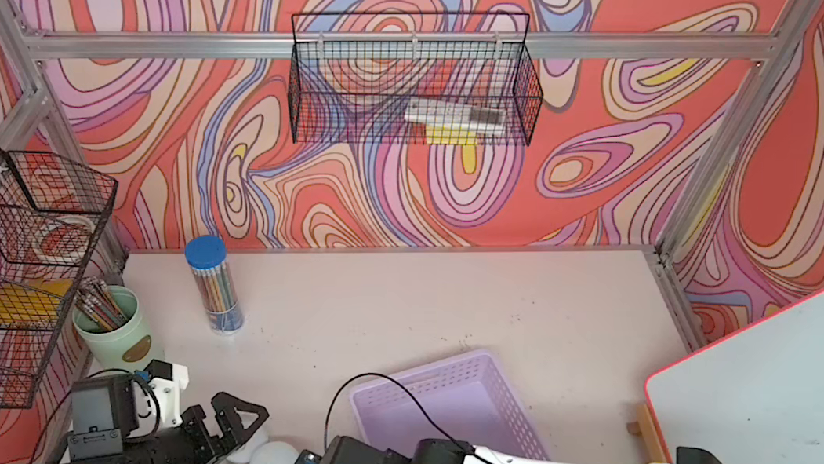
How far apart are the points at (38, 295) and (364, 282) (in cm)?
65.4
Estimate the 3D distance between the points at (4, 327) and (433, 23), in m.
0.775
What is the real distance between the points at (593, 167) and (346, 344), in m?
0.588
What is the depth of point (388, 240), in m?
1.257
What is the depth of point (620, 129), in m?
1.047
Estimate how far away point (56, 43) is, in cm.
90.5
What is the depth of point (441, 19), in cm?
90.7
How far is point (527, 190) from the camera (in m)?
1.157
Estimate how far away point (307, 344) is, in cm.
107.5
